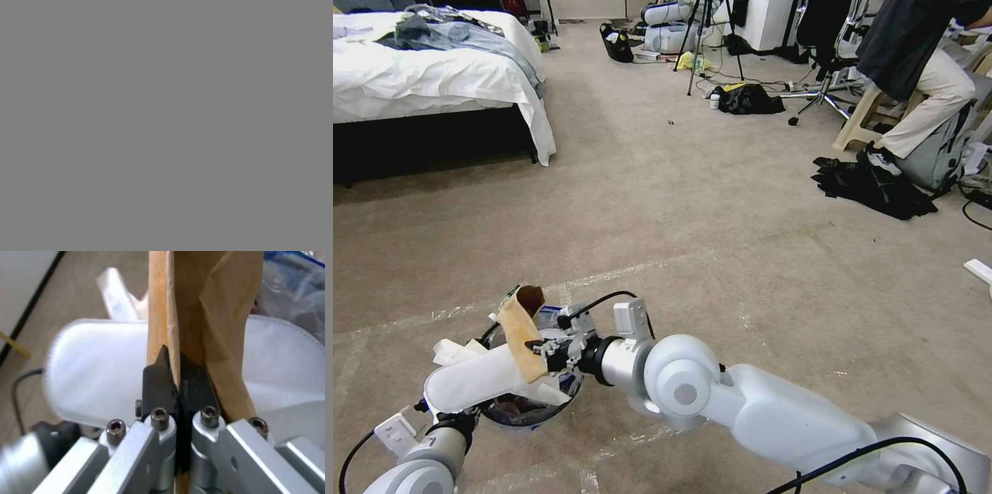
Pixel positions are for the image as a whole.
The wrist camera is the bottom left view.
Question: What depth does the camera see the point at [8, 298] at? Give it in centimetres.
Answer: 167.6 cm

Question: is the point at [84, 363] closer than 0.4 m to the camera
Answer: yes

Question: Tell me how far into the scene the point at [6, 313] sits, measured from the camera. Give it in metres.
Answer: 1.685 m

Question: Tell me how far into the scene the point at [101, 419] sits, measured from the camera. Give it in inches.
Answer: 8.4 in

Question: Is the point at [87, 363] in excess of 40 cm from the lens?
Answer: no

